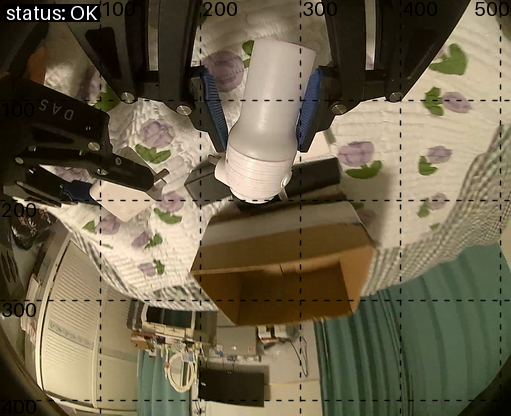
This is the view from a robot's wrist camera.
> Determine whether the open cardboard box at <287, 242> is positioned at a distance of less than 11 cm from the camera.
No.
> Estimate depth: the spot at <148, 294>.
39.7 cm.
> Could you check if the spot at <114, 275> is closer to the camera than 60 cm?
Yes.
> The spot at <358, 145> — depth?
21.8 cm.
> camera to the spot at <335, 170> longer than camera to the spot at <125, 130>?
Yes.
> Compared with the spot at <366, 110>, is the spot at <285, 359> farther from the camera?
Yes.
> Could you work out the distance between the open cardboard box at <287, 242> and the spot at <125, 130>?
23.4 cm.
